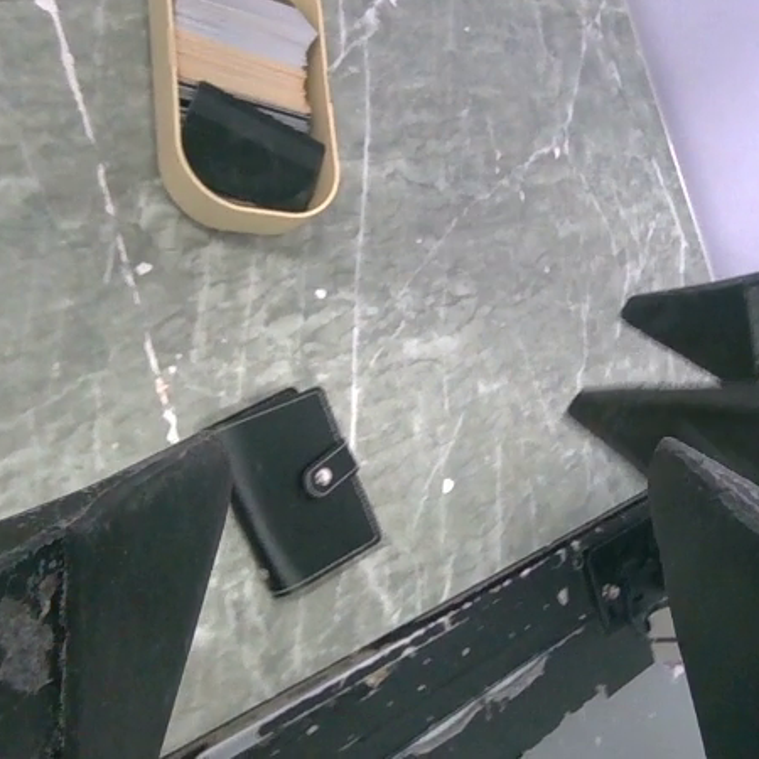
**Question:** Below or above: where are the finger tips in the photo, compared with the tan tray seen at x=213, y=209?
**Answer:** below

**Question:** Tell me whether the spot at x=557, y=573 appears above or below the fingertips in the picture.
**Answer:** below

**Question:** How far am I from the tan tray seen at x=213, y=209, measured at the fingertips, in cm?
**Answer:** 32

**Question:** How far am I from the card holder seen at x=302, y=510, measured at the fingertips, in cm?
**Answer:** 30

